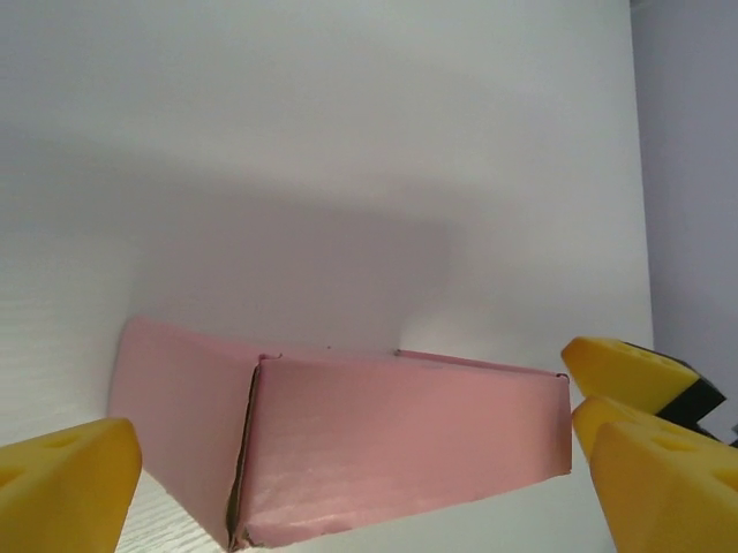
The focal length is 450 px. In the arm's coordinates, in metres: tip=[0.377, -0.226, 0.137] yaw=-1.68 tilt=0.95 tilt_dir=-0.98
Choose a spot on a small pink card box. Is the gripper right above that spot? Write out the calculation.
Small pink card box: at (283, 444)
Going straight down, the gripper lands at: (329, 432)
Gap right in the picture ≈ -0.012 m
Gap up in the picture ≈ 0.000 m
Picture right, in the arm's axes = (cos(yaw), sin(yaw)) = (cos(-1.68), sin(-1.68)) = (-0.109, -0.994)
Picture up, in the arm's axes = (-sin(yaw), cos(yaw)) = (0.994, -0.109)
Move = gap right × picture right + gap up × picture up = -0.012 × (-0.109, -0.994) + 0.000 × (0.994, -0.109) = (0.001, 0.012) m
New position = tip + move = (0.377, -0.226) + (0.001, 0.012) = (0.378, -0.214) m
Length of the move = √(0.001² + 0.012²) = 0.012 m
Lined up (within 0.02 m)? 0.012 < 0.02, so yes
